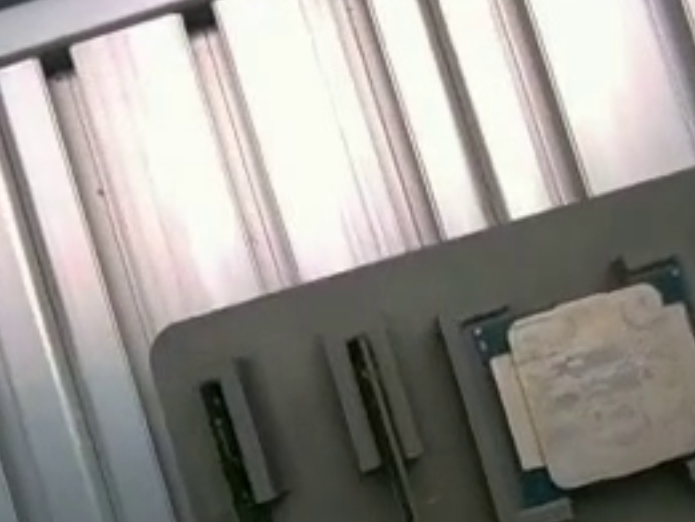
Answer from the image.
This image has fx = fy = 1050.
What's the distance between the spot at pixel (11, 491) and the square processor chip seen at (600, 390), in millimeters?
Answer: About 151 millimeters.
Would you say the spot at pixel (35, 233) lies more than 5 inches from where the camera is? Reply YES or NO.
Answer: YES.
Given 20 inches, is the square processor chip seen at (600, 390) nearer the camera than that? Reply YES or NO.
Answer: YES.
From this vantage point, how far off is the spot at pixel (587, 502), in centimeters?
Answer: About 25.5 centimeters.
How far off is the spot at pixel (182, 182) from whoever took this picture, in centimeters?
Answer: About 27.9 centimeters.
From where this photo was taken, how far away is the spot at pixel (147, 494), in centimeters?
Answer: About 26.5 centimeters.
